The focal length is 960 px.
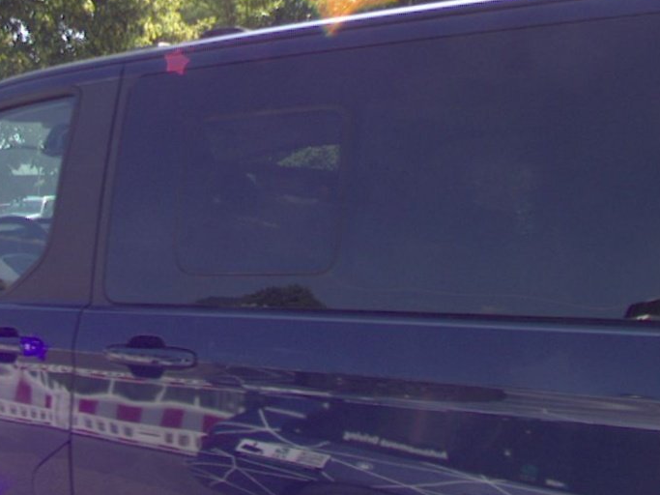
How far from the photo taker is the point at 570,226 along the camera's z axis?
1.83 meters

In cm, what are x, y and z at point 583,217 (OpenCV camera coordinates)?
(46, -6, 198)

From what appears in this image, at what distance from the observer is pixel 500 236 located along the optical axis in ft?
6.14

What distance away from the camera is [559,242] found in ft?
6.09

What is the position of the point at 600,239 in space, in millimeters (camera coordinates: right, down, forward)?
(470, -19, 1910)

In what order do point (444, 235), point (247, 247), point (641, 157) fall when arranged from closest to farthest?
1. point (641, 157)
2. point (444, 235)
3. point (247, 247)

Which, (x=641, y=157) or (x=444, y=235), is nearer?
(x=641, y=157)

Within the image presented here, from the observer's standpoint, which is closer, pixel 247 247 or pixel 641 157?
pixel 641 157

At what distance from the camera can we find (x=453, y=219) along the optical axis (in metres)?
1.89

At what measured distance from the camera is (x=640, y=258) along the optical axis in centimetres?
176

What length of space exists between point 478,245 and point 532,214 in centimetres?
13

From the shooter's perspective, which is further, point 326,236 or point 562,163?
point 326,236

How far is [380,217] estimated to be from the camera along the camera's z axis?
6.33 ft

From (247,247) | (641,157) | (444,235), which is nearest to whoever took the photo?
(641,157)

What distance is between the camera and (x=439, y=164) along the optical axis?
1.95 metres

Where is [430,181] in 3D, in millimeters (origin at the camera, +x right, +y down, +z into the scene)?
(181, -124, 1915)

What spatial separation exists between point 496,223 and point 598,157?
0.81ft

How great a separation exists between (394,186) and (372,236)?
0.12 metres

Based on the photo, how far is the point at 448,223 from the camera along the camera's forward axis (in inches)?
75.1

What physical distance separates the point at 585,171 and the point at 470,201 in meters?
0.22

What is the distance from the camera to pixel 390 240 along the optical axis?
1.89 metres

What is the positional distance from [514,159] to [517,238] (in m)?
0.15

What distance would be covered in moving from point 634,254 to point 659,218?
0.39 meters
